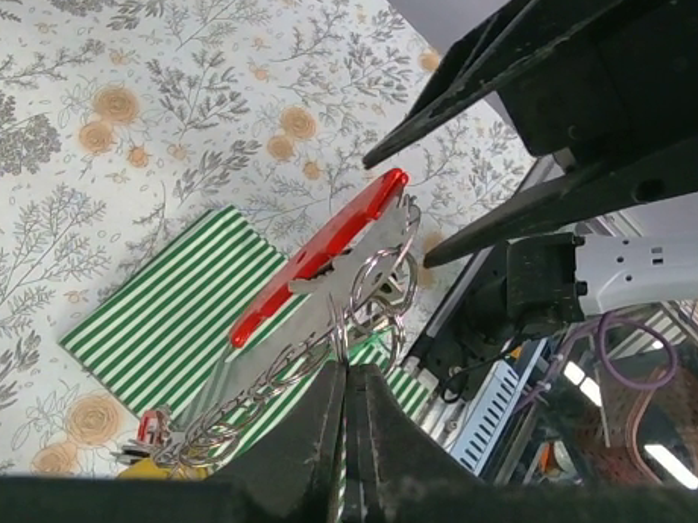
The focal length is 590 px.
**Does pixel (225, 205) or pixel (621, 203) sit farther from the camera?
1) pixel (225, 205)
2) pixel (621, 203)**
1

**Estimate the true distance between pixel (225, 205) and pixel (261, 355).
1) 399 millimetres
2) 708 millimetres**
1

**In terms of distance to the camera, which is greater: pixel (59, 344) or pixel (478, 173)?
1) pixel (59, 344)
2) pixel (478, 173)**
2

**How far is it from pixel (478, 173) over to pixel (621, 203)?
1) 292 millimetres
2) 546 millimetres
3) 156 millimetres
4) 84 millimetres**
2

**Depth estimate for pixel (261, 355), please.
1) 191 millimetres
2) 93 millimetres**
1

